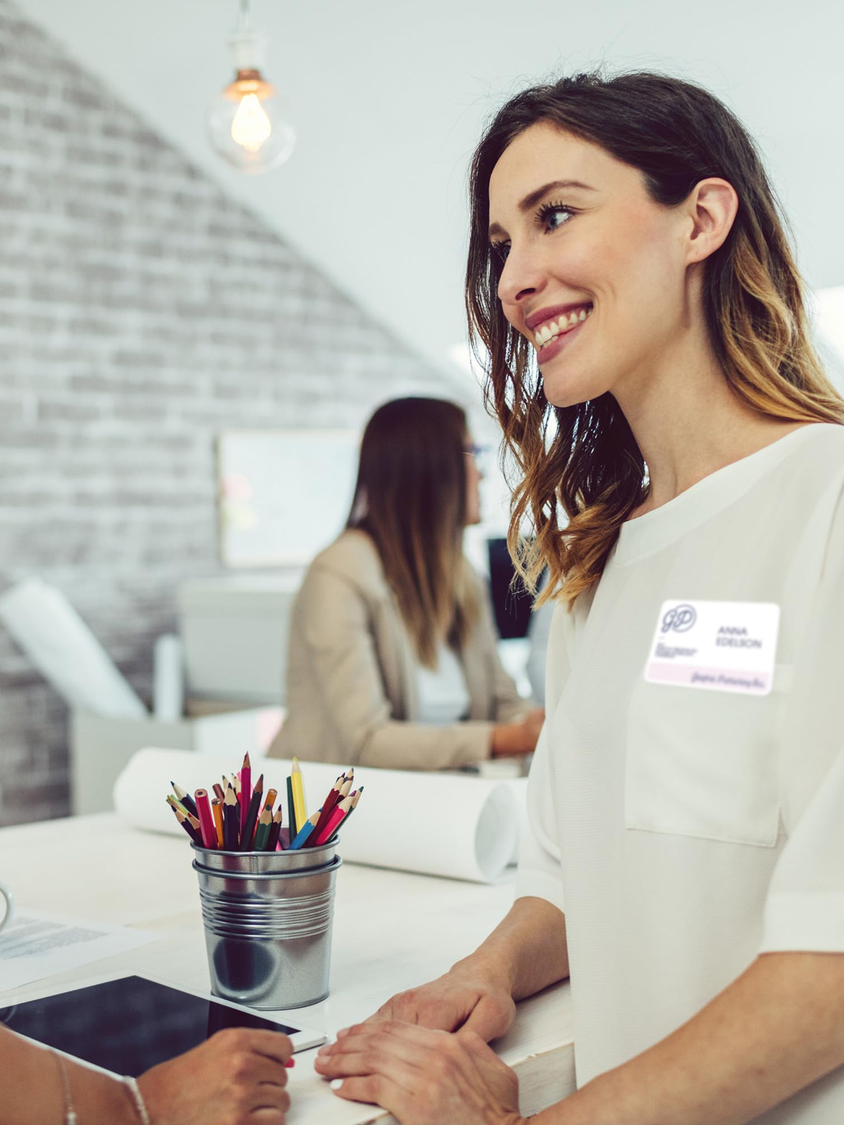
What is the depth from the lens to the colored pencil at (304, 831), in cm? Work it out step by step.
Edges: (318, 812), (292, 850)
Real span across the view ≈ 3.9 cm
Apparent span = √((318 − 292)² + (850 − 812)²) = 46 px
Focal length ≈ 1230 px
Depth = focal length × real span / apparent span = 1230 × 3.9 / 46 = 104.3 cm
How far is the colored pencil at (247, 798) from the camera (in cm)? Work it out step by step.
Edges: (246, 753), (249, 837)
Real span across the view ≈ 7.2 cm
Apparent span = √((249 − 246)² + (837 − 753)²) = 84 px
Depth = focal length × real span / apparent span = 1230 × 7.2 / 84 = 105.4 cm
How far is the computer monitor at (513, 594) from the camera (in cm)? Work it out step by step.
Edges: (501, 538), (519, 638)
Real span across the view ≈ 33.9 cm
Apparent span = √((519 − 501)² + (638 − 538)²) = 102 px
Depth = focal length × real span / apparent span = 1230 × 33.9 / 102 = 408.8 cm
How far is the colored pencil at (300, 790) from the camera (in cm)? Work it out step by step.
Edges: (294, 757), (302, 827)
Real span across the view ≈ 6.4 cm
Apparent span = √((302 − 294)² + (827 − 757)²) = 70 px
Depth = focal length × real span / apparent span = 1230 × 6.4 / 70 = 112.5 cm
